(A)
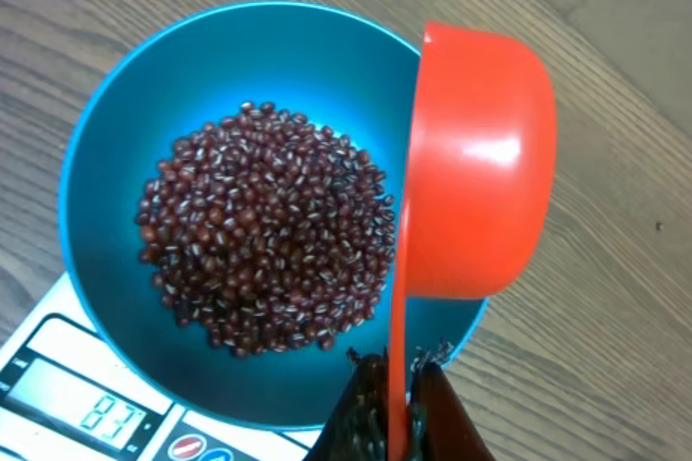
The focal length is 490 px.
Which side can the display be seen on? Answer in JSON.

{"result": "left"}

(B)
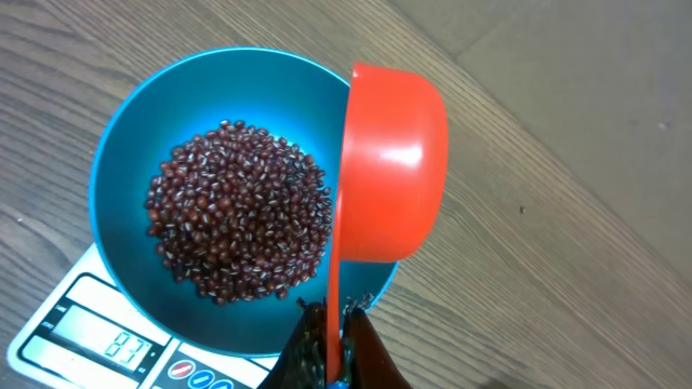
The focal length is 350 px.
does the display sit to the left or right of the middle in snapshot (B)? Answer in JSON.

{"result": "left"}

